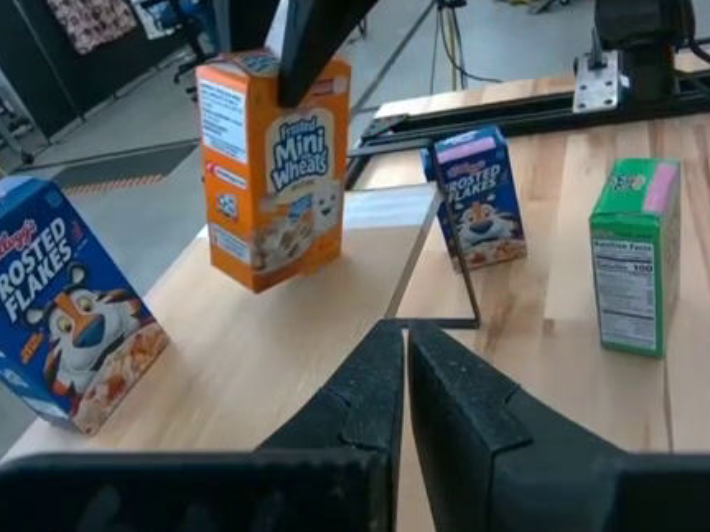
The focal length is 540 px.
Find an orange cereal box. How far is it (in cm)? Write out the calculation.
Pixel: (272, 170)
Opposite edges: (273, 55), (273, 285)
Size in the image = 285 - 55 = 230 px
Real size ≈ 12.7 cm
Depth = focal length * real size / size in the image = 540 * 12.7 / 230 = 29.8 cm
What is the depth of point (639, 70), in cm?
60.8
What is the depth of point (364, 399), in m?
0.071
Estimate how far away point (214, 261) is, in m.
0.319
